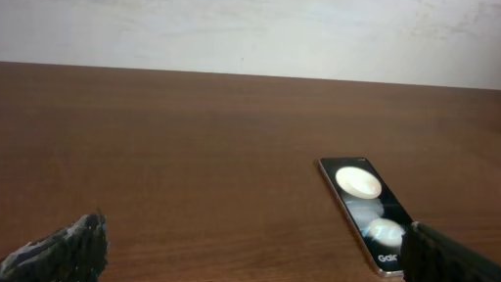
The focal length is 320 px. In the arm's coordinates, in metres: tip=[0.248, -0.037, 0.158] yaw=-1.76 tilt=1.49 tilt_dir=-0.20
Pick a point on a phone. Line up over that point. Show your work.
Phone: pixel (378, 216)
Going straight down, the gripper lands: below the image
Gap right in the image: about 0.151 m
Gap up in the image: about 0.180 m
Image right, in the arm's axes = (cos(yaw), sin(yaw)) = (cos(-1.76), sin(-1.76)) = (-0.188, -0.982)
Image up, in the arm's axes = (-sin(yaw), cos(yaw)) = (0.982, -0.188)
Move = gap right * image right + gap up * image up = 0.151 * (-0.188, -0.982) + 0.180 * (0.982, -0.188) = (0.148, -0.182) m
Target = tip + move = (0.248, -0.037) + (0.148, -0.182) = (0.396, -0.219) m
Length of the move = sqrt(0.148^2 + (-0.182)^2) = 0.235 m
Lined up to begin with (within 0.02 m)? 0.235 >= 0.02, so no
